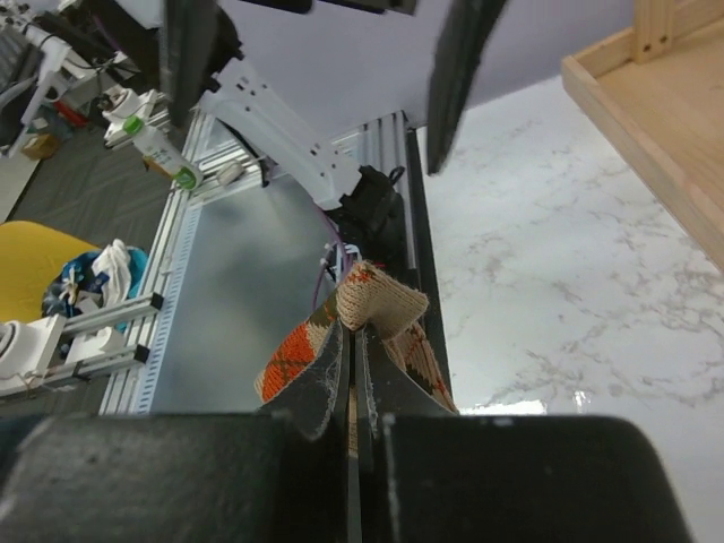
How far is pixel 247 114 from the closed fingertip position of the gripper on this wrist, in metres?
0.380

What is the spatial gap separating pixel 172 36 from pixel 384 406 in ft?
0.412

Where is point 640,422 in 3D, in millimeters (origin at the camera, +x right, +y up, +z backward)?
(272, -145, -424)

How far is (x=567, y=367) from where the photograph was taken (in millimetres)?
479

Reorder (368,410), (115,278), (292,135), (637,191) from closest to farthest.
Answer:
(368,410) < (292,135) < (637,191) < (115,278)

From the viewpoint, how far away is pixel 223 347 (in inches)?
28.45

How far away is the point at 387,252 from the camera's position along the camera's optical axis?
0.628 meters

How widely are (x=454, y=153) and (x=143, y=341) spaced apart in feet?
2.137

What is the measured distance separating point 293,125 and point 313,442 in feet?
1.609

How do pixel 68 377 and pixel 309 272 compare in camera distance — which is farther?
pixel 68 377

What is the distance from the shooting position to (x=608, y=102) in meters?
0.572

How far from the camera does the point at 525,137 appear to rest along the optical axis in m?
0.672

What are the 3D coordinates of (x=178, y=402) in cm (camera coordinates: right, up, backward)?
(-29.1, -20.8, -70.5)

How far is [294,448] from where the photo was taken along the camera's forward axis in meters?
0.042

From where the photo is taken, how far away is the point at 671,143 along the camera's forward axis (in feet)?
1.821

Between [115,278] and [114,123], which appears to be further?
[115,278]

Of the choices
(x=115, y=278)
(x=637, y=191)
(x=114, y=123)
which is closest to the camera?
(x=637, y=191)

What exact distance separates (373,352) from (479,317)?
0.464m

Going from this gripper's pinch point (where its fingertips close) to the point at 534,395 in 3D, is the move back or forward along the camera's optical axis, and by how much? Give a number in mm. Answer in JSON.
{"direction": "forward", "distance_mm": 329}

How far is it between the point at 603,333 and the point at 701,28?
1.605 feet

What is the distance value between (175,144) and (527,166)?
0.968 m

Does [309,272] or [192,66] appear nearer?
[192,66]

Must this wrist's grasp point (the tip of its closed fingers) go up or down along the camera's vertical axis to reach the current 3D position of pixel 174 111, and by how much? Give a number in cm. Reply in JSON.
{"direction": "up", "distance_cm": 7.3}

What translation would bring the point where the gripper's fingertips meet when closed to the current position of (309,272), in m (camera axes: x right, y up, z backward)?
(-0.081, 0.021, -0.577)

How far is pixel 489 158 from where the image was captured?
0.682 m

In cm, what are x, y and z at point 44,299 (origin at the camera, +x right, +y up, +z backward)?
(-107.7, -9.1, -149.5)

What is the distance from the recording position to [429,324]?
0.582 m
